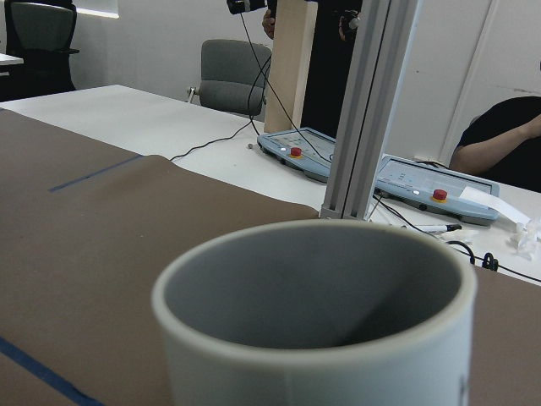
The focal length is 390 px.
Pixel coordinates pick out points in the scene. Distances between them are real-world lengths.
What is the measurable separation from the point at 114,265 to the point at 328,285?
1.198ft

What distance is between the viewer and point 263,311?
0.14 meters

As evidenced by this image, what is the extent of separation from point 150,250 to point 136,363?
16.7cm

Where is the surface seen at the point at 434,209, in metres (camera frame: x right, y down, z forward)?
(0.363, 0.017, 0.870)

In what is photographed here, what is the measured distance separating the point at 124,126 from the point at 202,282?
1.15m

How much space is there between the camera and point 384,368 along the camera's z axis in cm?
7.6

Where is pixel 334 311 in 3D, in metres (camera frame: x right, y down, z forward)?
(0.024, 0.042, 0.148)

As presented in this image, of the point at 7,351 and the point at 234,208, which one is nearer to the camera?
the point at 7,351

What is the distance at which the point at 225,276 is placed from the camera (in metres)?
0.13

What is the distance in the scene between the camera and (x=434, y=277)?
0.12 meters

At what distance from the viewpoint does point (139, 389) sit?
314mm

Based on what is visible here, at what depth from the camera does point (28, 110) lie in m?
1.19

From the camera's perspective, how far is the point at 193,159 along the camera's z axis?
1008mm

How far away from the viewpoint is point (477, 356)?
38.8 cm

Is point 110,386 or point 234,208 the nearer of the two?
point 110,386

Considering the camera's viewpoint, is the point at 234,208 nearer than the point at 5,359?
No

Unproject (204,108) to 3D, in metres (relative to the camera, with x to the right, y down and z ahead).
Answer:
(-0.246, -0.344, 1.446)

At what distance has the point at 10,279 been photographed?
0.41 meters

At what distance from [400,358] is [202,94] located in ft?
8.13

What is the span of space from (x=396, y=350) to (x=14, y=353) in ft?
1.20

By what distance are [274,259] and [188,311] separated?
0.04m

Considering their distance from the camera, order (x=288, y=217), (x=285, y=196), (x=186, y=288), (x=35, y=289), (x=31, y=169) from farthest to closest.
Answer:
(x=285, y=196) → (x=31, y=169) → (x=288, y=217) → (x=35, y=289) → (x=186, y=288)

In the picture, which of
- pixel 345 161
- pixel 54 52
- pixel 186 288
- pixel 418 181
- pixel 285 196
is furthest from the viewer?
pixel 54 52
